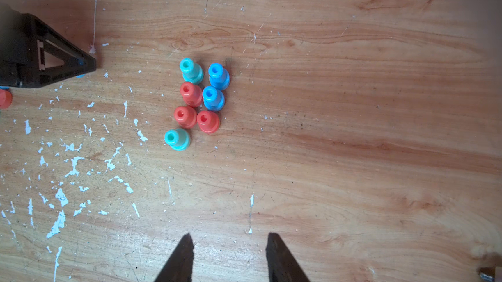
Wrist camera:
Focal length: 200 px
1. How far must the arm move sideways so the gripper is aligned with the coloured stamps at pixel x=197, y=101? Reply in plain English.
44 mm to the left, more or less.
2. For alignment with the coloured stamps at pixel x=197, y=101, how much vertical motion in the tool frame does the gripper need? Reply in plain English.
Move 14 mm up.
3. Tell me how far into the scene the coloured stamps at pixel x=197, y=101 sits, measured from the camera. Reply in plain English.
Roughly 242 mm from the viewpoint.
